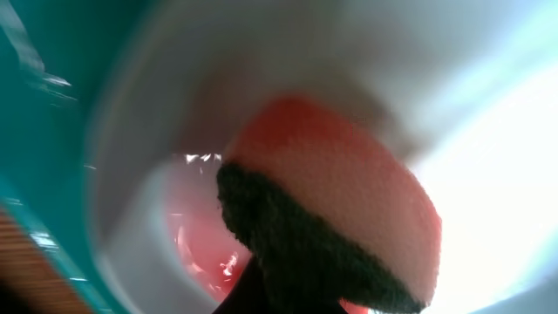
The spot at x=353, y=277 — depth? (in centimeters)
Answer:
6.4 centimeters
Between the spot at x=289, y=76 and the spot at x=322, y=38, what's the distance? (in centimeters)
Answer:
1.1 centimeters
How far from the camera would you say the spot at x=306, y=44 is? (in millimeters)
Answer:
62 millimeters
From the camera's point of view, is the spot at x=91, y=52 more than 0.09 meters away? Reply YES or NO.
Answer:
NO
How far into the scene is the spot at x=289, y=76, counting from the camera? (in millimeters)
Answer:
66 millimeters
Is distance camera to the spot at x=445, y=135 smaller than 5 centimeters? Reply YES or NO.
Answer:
NO
